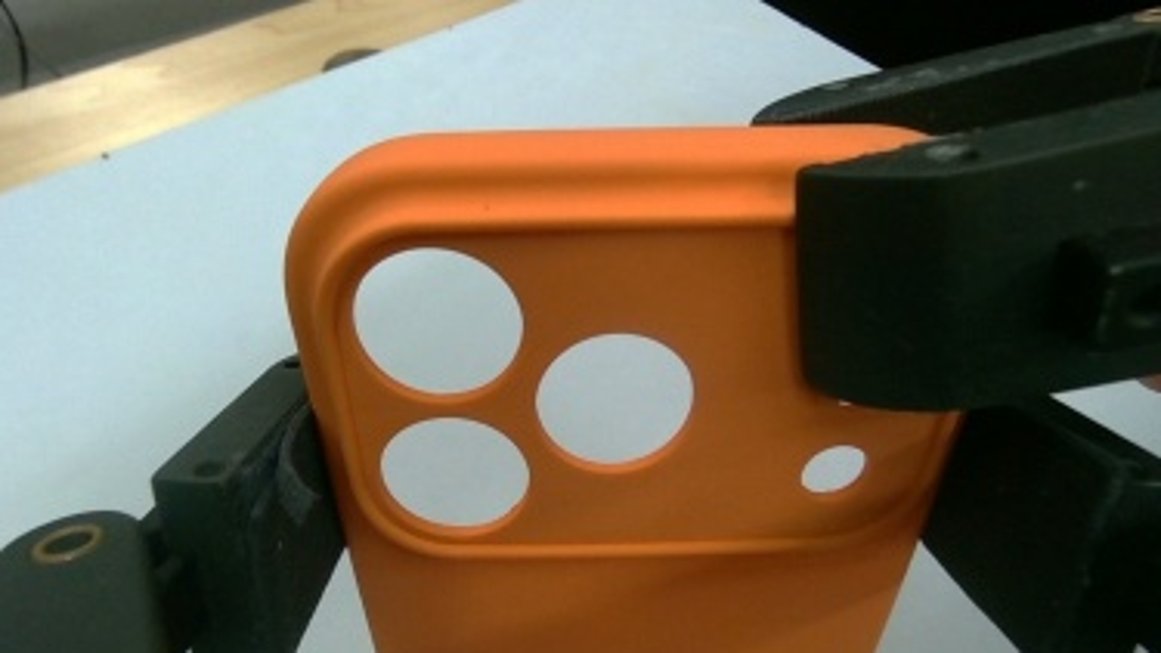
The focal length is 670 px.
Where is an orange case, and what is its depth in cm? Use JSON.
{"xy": [657, 611], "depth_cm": 8.7}
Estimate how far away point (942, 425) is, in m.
0.073
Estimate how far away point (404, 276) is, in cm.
28.6
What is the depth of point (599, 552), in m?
0.082
